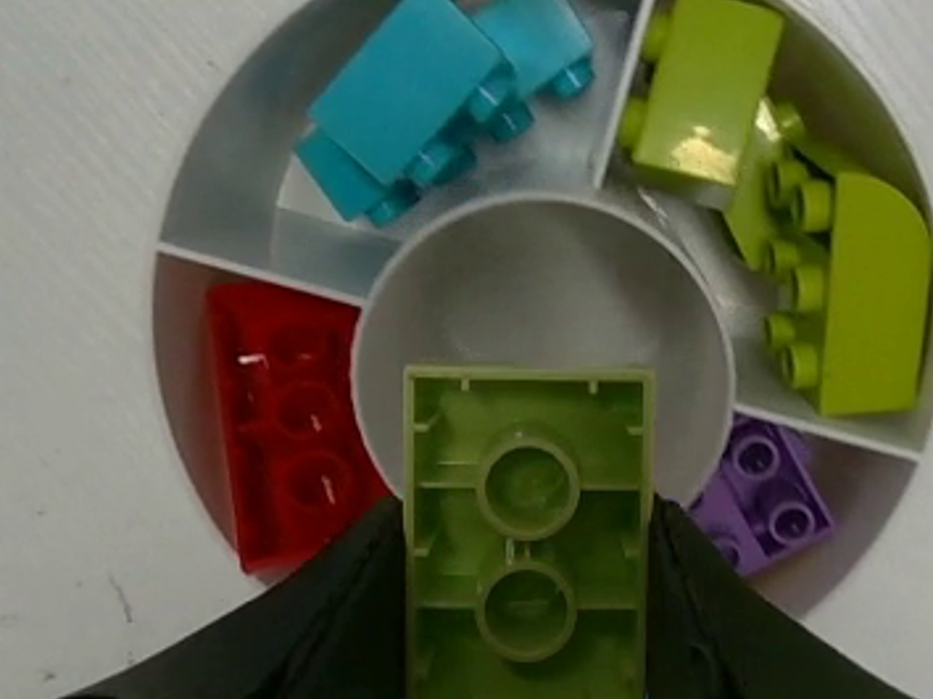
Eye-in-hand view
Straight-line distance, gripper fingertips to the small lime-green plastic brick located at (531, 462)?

roughly 1.5 centimeters

